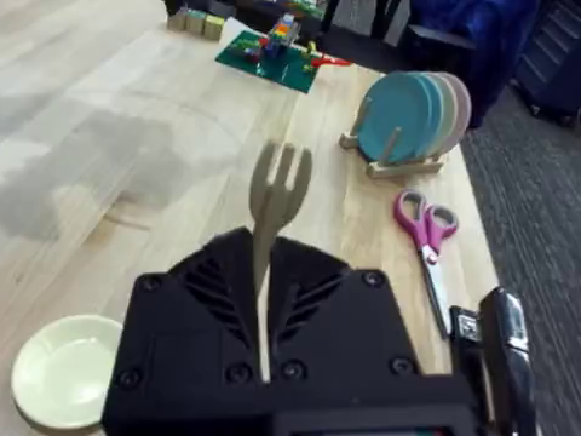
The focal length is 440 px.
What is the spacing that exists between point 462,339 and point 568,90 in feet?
10.832

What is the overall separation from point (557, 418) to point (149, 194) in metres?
1.493

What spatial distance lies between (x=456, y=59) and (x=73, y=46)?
4.138 feet

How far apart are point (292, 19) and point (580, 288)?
1804mm

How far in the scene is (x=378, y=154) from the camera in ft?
1.912

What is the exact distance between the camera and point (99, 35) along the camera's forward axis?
0.649 metres

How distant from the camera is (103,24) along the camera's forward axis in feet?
2.226

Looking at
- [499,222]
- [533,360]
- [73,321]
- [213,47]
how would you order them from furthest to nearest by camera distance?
[499,222] > [533,360] > [213,47] > [73,321]

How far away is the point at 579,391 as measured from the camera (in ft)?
4.955

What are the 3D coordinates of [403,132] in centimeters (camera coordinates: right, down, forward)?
(13.7, -10.5, 55.2)

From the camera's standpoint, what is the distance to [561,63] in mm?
2977

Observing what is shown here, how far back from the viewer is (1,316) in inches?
11.95

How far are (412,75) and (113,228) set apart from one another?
1.269 feet

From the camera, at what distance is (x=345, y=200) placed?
0.526 metres

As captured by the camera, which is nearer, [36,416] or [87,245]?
[36,416]

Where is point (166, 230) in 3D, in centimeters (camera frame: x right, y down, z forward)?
(-11.7, 1.2, 40.9)

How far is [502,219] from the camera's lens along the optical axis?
84.20 inches

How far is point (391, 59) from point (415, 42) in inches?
14.26

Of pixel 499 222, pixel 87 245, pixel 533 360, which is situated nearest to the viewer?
pixel 87 245

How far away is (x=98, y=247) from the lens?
0.372 metres

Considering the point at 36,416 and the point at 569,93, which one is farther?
the point at 569,93

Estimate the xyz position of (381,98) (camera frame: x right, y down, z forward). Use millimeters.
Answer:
(115, -152, 572)
